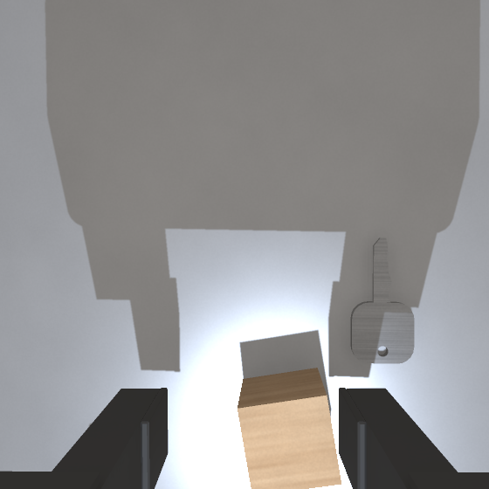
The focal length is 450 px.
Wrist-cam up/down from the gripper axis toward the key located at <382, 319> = up
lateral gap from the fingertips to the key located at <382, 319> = right: 0.049 m
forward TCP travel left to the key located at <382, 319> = 0.027 m
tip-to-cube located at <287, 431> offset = right: 0.011 m / down: 0.005 m / forward: 0.002 m
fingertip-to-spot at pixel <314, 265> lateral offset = right: 0.024 m
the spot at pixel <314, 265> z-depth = 0.173 m
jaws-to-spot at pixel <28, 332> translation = left: 0.090 m / up: 0.020 m / forward: 0.036 m
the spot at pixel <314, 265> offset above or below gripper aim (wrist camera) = up: 0.047 m
